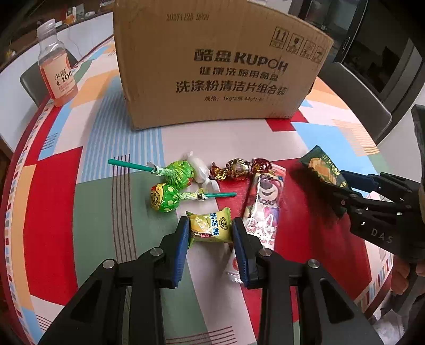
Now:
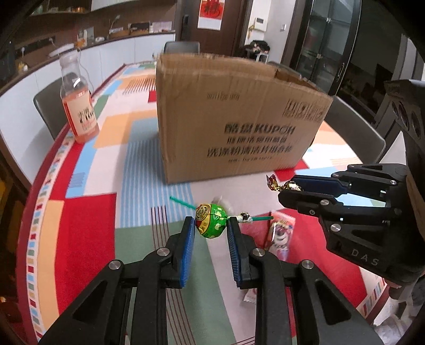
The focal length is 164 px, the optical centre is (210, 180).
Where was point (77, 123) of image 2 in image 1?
[54, 85]
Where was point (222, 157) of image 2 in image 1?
[196, 93]
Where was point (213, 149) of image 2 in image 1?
[182, 82]
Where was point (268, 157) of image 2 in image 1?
[256, 98]
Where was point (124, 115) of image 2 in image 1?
[104, 73]
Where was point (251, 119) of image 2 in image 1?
[228, 46]
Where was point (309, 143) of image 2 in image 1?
[307, 90]
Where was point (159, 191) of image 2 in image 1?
[125, 139]
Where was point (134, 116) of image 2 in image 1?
[114, 72]
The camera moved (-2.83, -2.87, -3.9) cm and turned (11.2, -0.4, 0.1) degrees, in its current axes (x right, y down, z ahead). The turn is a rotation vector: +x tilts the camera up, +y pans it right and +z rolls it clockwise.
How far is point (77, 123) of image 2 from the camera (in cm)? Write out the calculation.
Same point in image 1: (54, 85)
Lens distortion: too large to triangulate
Estimated depth ≈ 22.5 cm
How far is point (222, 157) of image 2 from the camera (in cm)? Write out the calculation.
Same point in image 1: (196, 93)
Lens distortion: too large to triangulate
Estimated depth ≈ 20.3 cm
